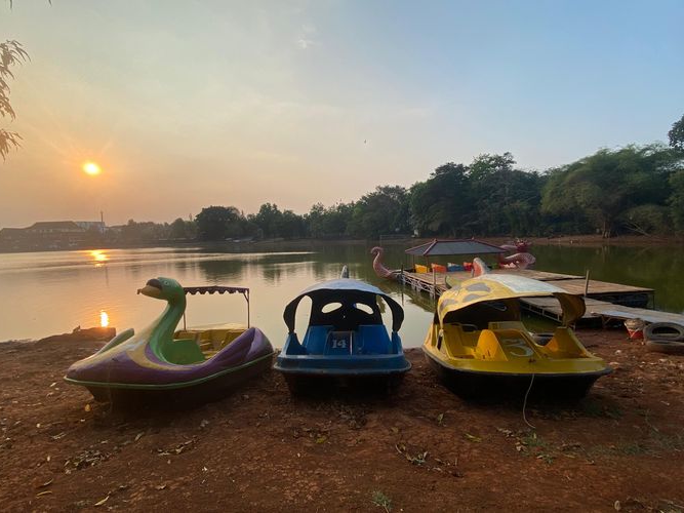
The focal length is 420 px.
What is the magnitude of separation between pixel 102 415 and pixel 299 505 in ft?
10.1

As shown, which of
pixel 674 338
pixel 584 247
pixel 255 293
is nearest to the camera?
pixel 674 338

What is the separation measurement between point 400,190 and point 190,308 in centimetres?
6460

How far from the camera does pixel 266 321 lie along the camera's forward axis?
13327 mm

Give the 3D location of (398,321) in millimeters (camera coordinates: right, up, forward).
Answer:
(814, -946, 6139)

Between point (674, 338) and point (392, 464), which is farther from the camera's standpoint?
point (674, 338)

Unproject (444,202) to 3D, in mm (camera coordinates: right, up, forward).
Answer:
(14125, 7429, 58648)

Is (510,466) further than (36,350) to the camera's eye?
No

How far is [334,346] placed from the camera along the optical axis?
21.1 ft

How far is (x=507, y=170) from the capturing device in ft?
191

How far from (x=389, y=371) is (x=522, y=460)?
5.71 feet

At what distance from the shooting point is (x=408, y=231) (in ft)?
236

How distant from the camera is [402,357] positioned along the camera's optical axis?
17.6 ft

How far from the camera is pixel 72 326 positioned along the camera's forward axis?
13.7m

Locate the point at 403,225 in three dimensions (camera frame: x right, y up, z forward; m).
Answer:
(10.30, 5.25, 71.20)

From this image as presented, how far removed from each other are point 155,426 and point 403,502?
115 inches

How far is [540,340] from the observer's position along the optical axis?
7010mm

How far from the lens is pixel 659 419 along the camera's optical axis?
15.0 feet

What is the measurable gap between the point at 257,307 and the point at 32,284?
683 inches

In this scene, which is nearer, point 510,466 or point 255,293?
point 510,466

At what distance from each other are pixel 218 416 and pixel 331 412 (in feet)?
4.33

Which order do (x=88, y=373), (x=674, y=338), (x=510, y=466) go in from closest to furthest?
(x=510, y=466) < (x=88, y=373) < (x=674, y=338)

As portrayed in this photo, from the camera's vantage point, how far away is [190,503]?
122 inches
